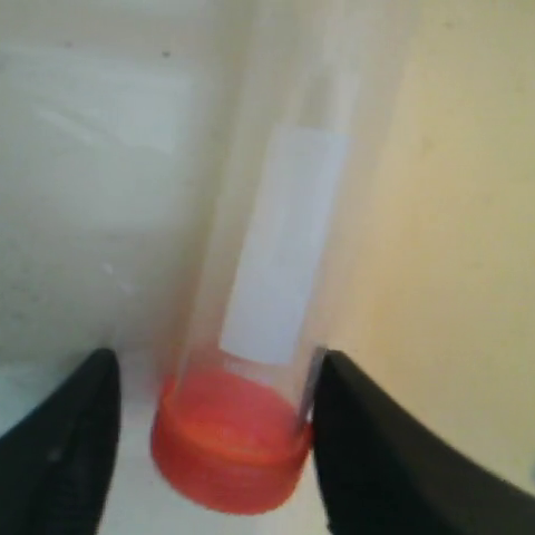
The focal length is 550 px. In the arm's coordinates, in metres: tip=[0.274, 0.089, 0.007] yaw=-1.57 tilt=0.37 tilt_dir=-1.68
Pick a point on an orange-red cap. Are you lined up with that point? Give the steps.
Orange-red cap: pixel (230, 457)
Spot straight below the gripper: (219, 390)
Error right in the picture ≈ -0.007 m (measured in the arm's xy plane; from this camera angle, the point appears right of the landing spot)
Error up in the picture ≈ 0.002 m
Picture right, in the arm's axes = (cos(yaw), sin(yaw)) = (cos(-1.57), sin(-1.57)) = (0.001, -1.000)
Picture up, in the arm's axes = (-sin(yaw), cos(yaw)) = (1.000, 0.001)
Move = error right × picture right + error up × picture up = -0.007 × (0.001, -1.000) + 0.002 × (1.000, 0.001) = (0.002, 0.007) m
Goal = tip + move = (0.274, 0.089) + (0.002, 0.007) = (0.276, 0.096) m
Distance to move = √(0.002² + 0.007²) = 0.007 m
Lined up (within 0.02 m)? 0.007 < 0.02, so yes
